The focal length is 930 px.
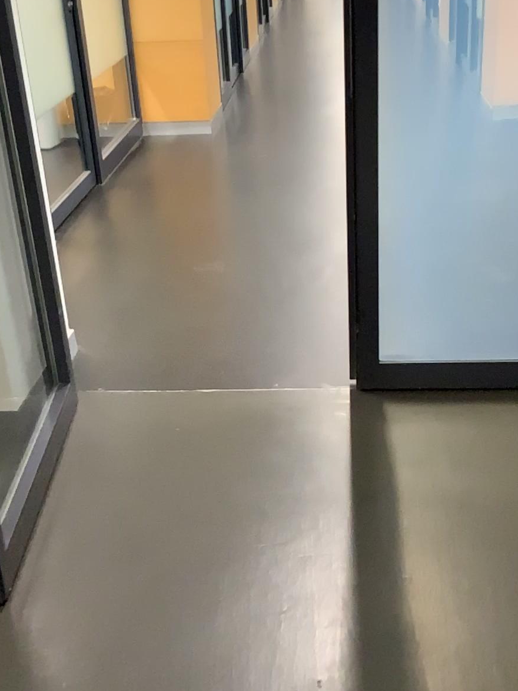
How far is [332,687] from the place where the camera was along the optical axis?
1.81 m

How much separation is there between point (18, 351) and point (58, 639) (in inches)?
39.1

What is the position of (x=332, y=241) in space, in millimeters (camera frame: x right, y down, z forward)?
(318, -450, 4033)

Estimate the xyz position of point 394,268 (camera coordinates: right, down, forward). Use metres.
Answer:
(0.38, -0.22, 2.62)

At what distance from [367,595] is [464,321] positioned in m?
0.99

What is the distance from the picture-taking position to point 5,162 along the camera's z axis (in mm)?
2433

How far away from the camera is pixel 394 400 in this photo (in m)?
2.76

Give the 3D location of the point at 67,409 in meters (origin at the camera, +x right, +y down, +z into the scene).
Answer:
(-0.55, 0.18, 2.73)

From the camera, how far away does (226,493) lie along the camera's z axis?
94.8 inches

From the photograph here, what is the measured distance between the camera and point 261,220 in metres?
4.34

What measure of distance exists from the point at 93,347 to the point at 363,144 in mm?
1216

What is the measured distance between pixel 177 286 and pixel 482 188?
4.84 ft

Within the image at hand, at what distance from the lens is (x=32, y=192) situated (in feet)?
8.41

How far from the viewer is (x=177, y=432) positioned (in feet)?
8.81

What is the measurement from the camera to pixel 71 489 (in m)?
2.46

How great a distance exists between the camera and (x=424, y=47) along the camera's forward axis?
7.80 feet
